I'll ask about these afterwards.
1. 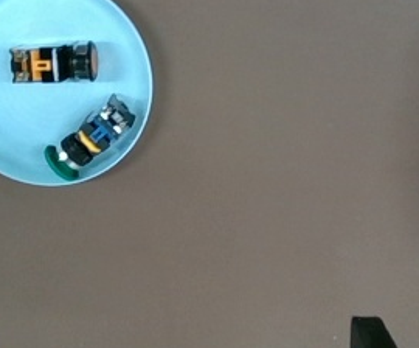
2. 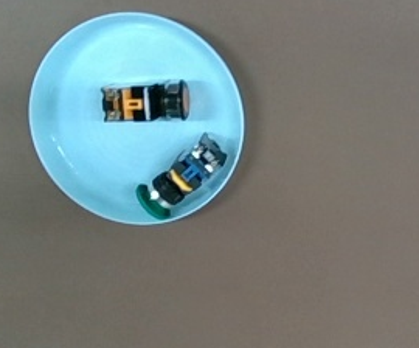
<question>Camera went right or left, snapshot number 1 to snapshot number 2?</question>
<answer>left</answer>
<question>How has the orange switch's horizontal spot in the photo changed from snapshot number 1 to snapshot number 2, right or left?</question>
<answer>right</answer>
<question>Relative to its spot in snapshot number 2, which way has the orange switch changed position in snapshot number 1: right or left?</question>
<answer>left</answer>
